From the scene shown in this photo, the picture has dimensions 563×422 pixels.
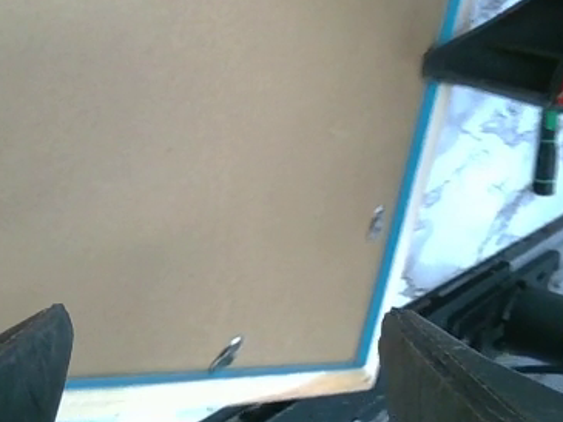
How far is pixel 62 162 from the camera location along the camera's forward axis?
9.22 inches

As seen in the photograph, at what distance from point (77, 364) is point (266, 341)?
116 mm

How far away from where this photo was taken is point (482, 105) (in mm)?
458

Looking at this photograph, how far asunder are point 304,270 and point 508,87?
0.16 m

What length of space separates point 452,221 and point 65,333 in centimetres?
36.9

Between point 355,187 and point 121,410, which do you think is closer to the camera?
point 121,410

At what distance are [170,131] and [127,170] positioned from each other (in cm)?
2.7

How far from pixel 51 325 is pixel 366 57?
10.53 inches

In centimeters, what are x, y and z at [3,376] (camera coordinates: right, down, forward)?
(-5.0, 3.0, 10.4)

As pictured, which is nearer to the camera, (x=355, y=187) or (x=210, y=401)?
(x=210, y=401)

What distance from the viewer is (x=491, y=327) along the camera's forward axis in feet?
1.73

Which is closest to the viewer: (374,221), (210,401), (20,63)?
(20,63)

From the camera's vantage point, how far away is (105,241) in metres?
0.25

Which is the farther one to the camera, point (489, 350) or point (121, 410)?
point (489, 350)

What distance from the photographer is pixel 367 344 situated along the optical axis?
1.340 ft

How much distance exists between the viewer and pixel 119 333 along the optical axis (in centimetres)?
26.7

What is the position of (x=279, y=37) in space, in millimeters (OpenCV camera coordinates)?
(-1, -85, 303)

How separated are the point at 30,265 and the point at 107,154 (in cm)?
5.4

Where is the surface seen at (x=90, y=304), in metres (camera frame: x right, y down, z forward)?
(-0.082, 0.040, 0.254)

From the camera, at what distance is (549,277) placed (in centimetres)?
61.4

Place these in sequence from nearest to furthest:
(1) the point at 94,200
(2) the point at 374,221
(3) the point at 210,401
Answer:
(1) the point at 94,200
(3) the point at 210,401
(2) the point at 374,221

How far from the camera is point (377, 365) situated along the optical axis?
0.42 m

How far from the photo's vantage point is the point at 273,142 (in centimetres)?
31.4
